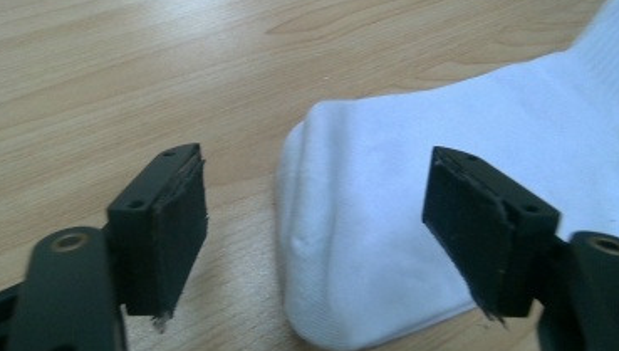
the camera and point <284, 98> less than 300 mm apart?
Yes.
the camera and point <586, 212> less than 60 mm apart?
No.
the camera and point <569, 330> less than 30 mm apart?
No.
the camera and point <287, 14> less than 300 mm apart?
Yes.
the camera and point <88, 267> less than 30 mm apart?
No.
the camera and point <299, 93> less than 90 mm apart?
No.
